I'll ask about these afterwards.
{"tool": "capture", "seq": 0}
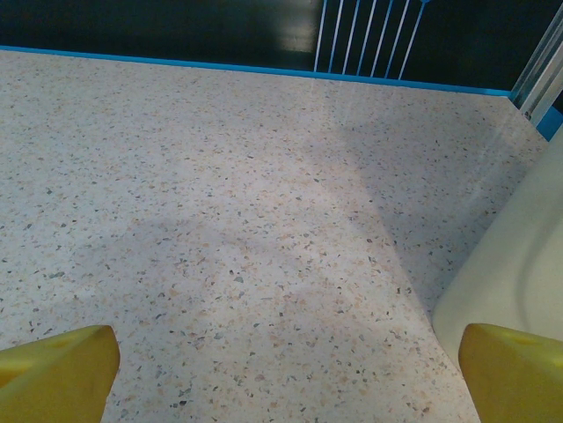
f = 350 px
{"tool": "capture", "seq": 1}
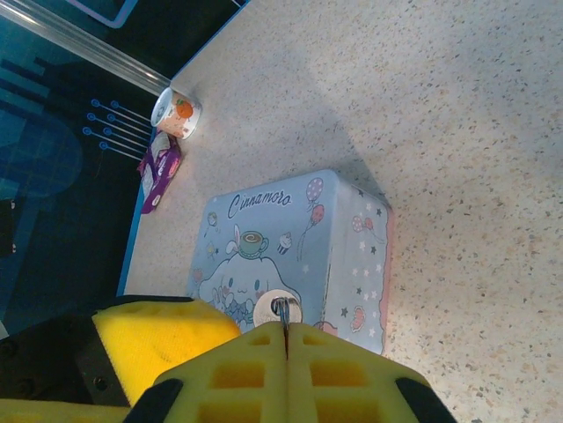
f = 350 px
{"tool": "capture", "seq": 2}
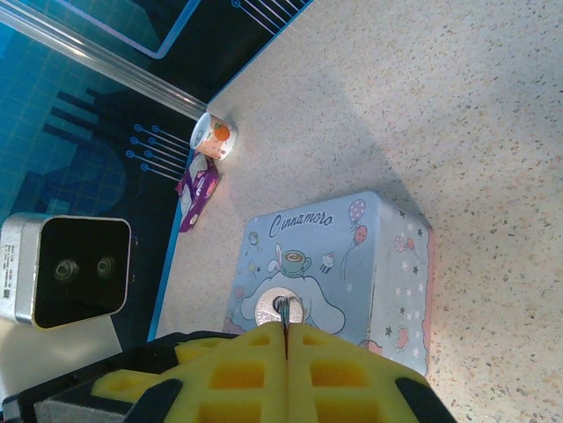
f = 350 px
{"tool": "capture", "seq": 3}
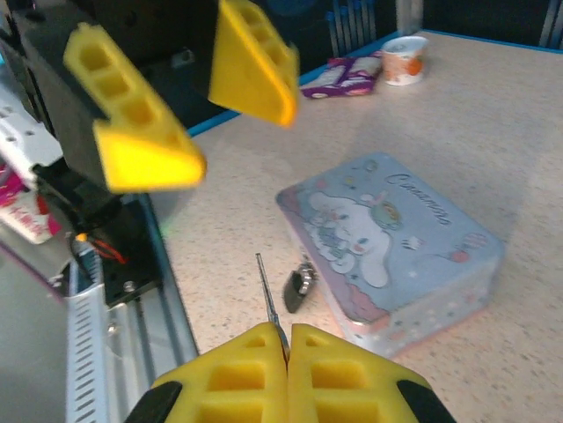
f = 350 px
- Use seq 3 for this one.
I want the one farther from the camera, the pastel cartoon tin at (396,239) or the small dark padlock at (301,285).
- The small dark padlock.
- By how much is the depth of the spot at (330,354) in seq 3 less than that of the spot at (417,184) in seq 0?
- 205 mm.
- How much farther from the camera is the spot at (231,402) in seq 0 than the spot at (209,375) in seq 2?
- 87 mm.
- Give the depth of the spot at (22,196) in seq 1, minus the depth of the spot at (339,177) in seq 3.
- 291 mm.
